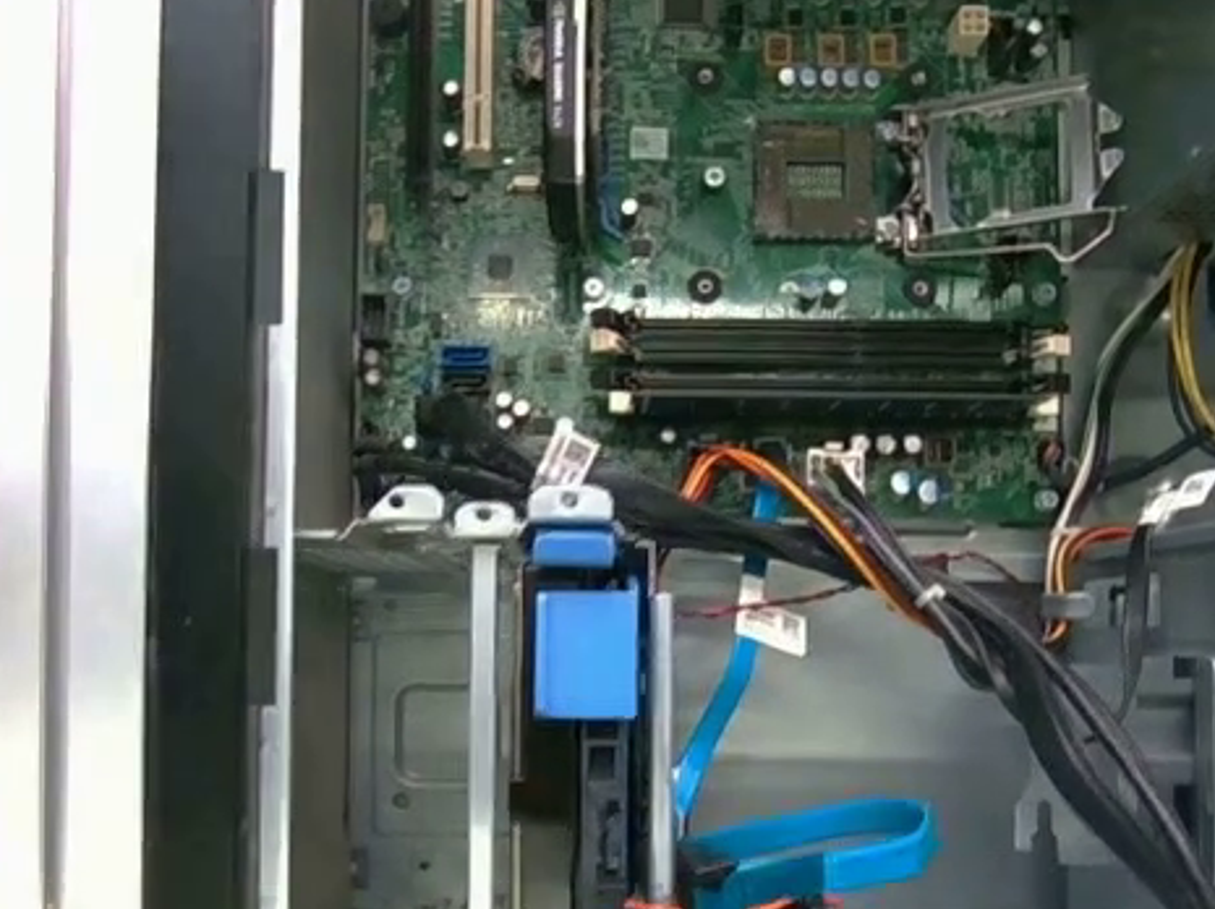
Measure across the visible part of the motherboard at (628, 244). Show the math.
Real size ≈ 23.6 cm
Edge pixels: (364, 244), (1051, 244)
Size in the image = 1051 - 364 = 687 px
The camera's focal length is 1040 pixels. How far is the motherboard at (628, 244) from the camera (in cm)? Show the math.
Depth = focal length × real size / size in the image = 1040 × 23.6 / 687 = 35.7 cm
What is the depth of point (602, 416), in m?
0.36
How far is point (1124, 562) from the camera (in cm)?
30.8
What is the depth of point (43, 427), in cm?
37.7
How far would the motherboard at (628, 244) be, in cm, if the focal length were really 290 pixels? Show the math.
Depth = focal length × real size / size in the image = 290 × 23.6 / 687 = 10.0 cm
